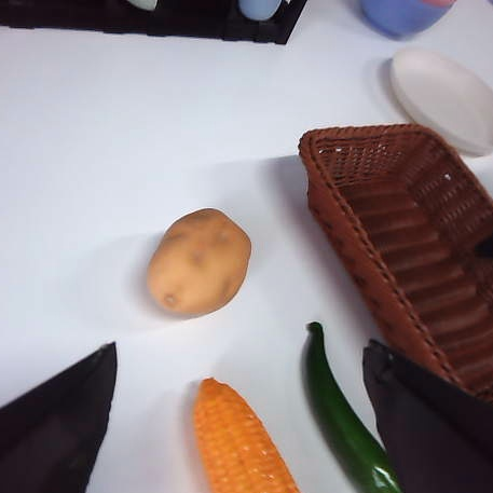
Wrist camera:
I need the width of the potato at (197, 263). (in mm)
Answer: 64 millimeters.
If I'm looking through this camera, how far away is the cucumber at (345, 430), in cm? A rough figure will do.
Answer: 33 centimeters.
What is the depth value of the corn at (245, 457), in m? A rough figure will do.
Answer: 0.27 meters.
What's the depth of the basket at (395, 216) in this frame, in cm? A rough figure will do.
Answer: 49 centimeters.
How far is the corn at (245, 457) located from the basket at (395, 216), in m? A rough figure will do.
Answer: 0.31 meters.
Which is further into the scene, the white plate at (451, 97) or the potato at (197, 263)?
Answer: The white plate.
